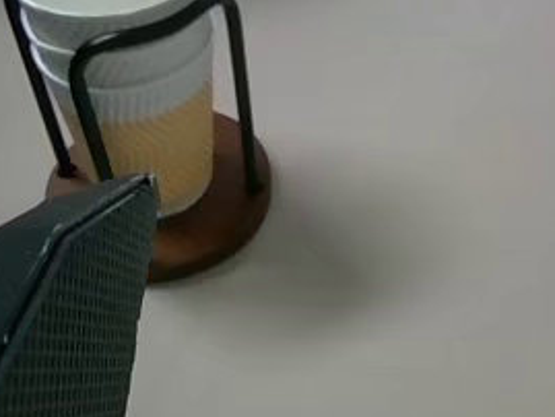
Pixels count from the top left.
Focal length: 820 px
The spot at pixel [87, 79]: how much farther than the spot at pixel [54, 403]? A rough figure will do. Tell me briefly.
Approximately 21 cm.
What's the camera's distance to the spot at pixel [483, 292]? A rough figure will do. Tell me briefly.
It's about 34 cm away.
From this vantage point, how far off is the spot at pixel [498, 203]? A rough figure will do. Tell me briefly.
I'd estimate 37 cm.
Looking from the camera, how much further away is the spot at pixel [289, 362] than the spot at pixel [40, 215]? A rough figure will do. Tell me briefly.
The spot at pixel [289, 362] is farther by 24 cm.
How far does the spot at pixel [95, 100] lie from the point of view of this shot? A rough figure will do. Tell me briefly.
Looks like 29 cm.
